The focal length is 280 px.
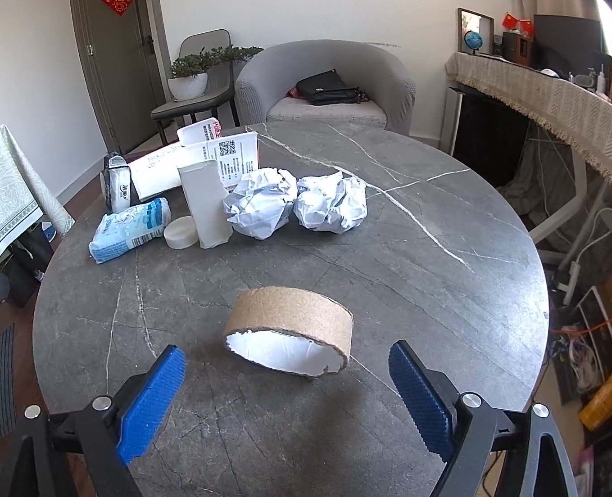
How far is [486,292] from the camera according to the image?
0.15 m

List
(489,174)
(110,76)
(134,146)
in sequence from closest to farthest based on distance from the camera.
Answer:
(489,174) → (110,76) → (134,146)

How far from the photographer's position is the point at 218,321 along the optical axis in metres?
0.15

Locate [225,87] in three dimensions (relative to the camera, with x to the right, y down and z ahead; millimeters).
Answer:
(-436, -927, 1331)

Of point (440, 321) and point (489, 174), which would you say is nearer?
point (440, 321)

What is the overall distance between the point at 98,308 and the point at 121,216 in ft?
0.30

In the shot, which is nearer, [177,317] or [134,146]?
[177,317]

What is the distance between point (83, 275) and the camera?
7.07 inches

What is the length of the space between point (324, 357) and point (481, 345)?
0.298 feet

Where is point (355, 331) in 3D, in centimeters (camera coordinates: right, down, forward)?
(2.7, 4.3, 14.1)

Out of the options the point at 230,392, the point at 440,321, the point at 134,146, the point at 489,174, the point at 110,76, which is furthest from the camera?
the point at 134,146

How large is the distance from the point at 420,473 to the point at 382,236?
155mm

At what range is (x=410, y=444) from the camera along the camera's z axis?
93 millimetres

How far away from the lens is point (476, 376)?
114 millimetres

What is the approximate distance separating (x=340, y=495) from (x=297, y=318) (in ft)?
0.26

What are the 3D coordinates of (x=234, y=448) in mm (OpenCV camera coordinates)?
(-30, 88, 95)

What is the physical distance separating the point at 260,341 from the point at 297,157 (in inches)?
9.09

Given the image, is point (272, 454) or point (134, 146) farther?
point (134, 146)

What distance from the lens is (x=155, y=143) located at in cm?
206.5

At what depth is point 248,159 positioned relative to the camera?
0.18m

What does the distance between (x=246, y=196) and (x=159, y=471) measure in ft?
0.52

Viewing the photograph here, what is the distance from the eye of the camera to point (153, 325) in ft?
0.48

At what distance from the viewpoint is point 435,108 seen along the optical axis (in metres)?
1.39
